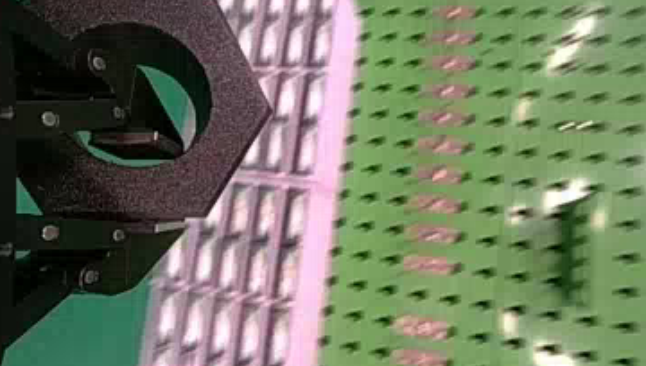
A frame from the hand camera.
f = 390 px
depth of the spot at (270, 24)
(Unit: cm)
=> About 59.1 cm.
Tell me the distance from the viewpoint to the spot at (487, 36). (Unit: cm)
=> About 65.7 cm.
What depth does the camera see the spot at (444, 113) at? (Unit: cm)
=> About 65.6 cm.
